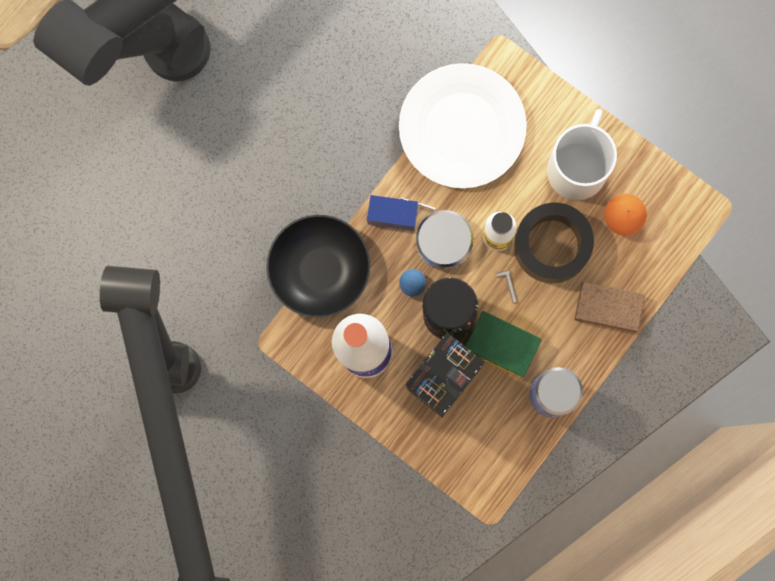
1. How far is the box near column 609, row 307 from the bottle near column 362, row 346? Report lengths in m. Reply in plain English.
Estimated: 0.43m.
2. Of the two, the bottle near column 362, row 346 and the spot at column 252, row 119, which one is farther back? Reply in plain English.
The spot at column 252, row 119 is the more distant one.
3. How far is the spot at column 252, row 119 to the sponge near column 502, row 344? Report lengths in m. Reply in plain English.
The distance is about 0.51m.
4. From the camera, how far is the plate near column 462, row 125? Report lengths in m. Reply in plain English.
Its depth is about 2.05m.
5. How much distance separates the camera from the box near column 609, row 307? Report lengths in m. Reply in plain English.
Somewhere near 1.99m.
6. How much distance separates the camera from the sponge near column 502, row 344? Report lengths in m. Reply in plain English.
It's about 1.98m away.
